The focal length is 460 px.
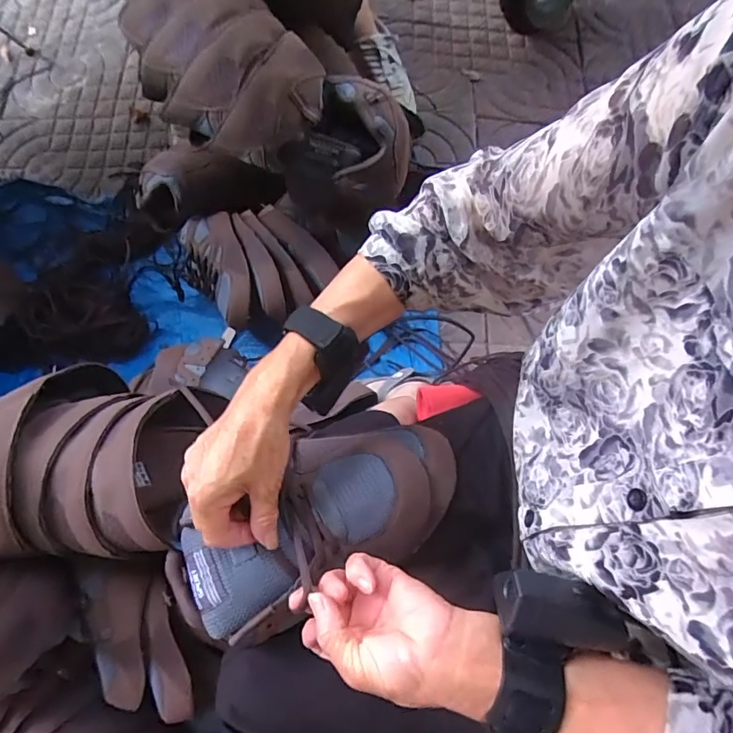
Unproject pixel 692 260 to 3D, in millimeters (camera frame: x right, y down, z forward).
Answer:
(153, -50, 218)

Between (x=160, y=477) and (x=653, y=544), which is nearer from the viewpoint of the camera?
(x=653, y=544)

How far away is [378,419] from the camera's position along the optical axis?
51.4cm

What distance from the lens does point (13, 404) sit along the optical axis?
0.400 metres

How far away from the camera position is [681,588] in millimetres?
225

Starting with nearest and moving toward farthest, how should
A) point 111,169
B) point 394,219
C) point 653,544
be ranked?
point 653,544
point 394,219
point 111,169

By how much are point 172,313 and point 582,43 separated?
3.263 feet

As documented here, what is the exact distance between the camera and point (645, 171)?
228 mm

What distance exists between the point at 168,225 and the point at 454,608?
31.61 inches

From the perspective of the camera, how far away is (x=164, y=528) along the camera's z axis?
421 millimetres

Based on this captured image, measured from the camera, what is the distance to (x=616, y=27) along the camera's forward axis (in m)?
0.990

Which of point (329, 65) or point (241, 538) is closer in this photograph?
point (241, 538)

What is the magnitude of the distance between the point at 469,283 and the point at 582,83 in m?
0.873

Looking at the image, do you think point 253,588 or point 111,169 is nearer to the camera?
point 253,588

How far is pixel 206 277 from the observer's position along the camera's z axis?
2.417 feet

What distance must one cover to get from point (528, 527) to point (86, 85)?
1.235 metres

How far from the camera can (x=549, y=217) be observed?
0.919ft

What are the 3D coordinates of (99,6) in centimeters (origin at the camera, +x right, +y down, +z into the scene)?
(-59.6, -80.5, 103.9)

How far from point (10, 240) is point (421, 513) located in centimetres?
102.6

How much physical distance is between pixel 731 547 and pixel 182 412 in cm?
47.4

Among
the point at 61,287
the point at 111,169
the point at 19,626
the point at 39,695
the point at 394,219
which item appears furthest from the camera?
the point at 111,169

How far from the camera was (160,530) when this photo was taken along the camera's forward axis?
417mm

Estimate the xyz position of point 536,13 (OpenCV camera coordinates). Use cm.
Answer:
(32.3, -67.2, 88.3)
